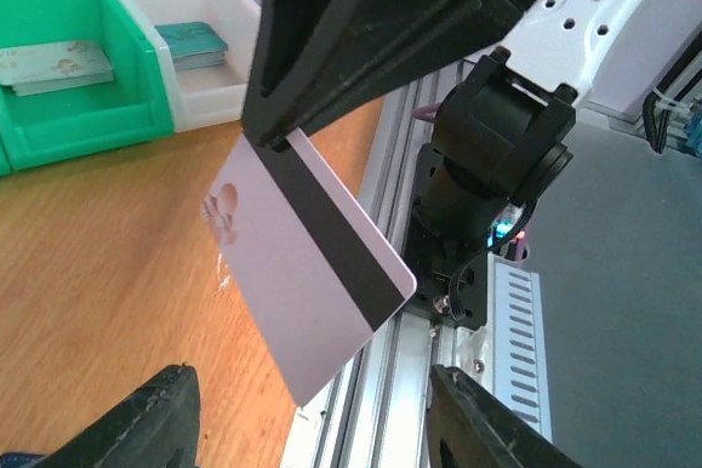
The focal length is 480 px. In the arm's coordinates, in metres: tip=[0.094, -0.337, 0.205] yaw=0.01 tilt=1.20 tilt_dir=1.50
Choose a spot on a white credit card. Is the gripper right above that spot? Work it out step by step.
White credit card: pixel (318, 272)
Going straight down, the gripper lands: below the image
Gap right in the image ≈ 0.003 m
Gap up in the image ≈ 0.038 m
Image right, in the arm's axes = (cos(yaw), sin(yaw)) = (cos(0.01), sin(0.01)) = (1.000, 0.010)
Image up, in the arm's axes = (-sin(yaw), cos(yaw)) = (-0.010, 1.000)
Move = gap right × image right + gap up × image up = 0.003 × (1.000, 0.010) + 0.038 × (-0.010, 1.000) = (0.003, 0.038) m
Goal = tip + move = (0.094, -0.337) + (0.003, 0.038) = (0.097, -0.299) m
Distance to move = √(0.003² + 0.038²) = 0.038 m
Lined up (within 0.02 m)? 0.038 ≥ 0.02, so no
